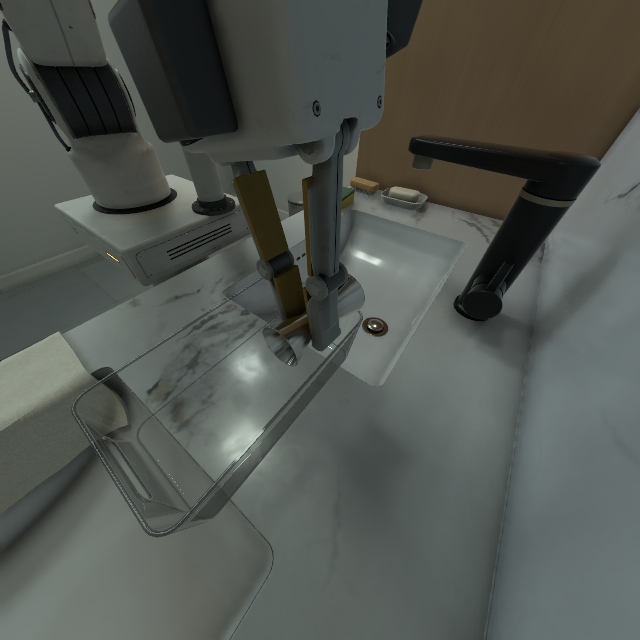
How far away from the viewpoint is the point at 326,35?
0.247ft

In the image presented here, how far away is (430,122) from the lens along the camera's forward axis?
0.621 metres

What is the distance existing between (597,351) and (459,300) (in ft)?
0.647

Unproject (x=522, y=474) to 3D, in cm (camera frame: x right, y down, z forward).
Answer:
(19.0, 14.5, 22.6)

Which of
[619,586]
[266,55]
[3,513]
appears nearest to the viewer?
[266,55]

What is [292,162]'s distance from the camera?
201.6 cm

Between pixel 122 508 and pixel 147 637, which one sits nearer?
pixel 147 637

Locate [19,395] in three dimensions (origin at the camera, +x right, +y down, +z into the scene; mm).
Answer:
(-356, 90, 286)

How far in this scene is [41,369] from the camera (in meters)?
0.310

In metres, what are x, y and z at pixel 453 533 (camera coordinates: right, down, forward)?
(0.117, 0.187, 0.211)

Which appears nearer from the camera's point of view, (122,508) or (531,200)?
(531,200)

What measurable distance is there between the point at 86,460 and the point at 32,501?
0.060 metres

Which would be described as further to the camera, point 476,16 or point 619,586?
point 476,16

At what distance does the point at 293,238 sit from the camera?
0.562 m

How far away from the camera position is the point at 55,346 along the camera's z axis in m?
0.334

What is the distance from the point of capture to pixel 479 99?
1.796 ft

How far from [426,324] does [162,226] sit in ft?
1.671

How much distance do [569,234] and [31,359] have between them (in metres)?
0.878

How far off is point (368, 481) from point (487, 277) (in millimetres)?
303

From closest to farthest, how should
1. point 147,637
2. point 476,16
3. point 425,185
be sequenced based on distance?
point 147,637
point 476,16
point 425,185

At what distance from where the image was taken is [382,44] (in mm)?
94

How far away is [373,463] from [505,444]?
14.8cm

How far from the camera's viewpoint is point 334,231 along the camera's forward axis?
0.430 ft
